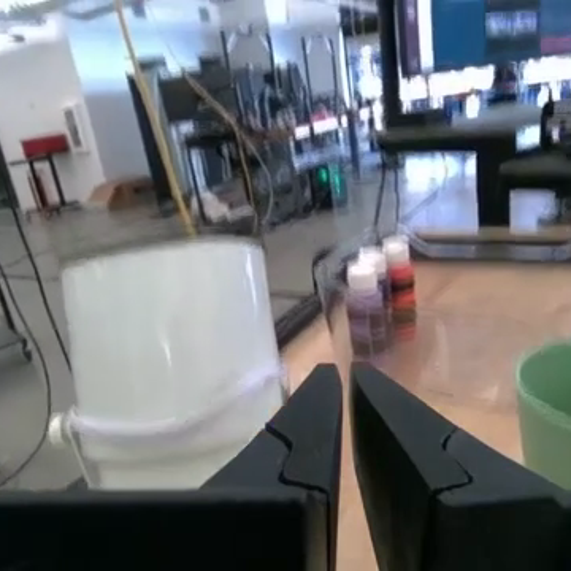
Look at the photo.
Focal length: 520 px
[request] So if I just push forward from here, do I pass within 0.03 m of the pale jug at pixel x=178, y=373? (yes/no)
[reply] No
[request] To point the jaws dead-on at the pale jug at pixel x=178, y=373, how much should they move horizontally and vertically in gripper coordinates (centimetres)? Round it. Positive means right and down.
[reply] -6, 6
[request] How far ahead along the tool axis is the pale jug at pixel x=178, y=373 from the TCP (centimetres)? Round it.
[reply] 10
